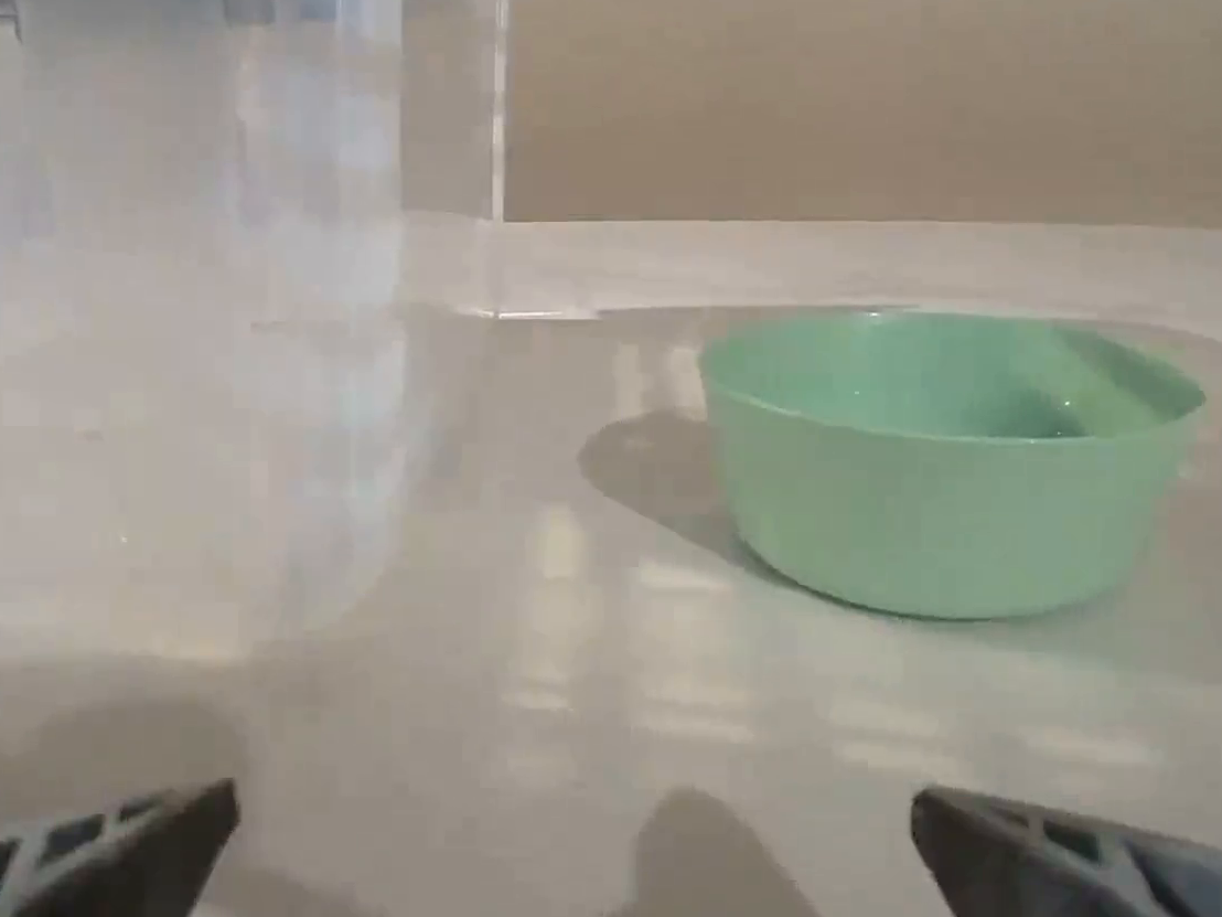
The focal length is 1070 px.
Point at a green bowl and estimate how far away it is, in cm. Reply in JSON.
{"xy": [931, 465], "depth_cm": 20.6}
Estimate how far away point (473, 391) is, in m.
0.42
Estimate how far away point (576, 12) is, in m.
1.08
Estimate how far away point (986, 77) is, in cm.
109.2
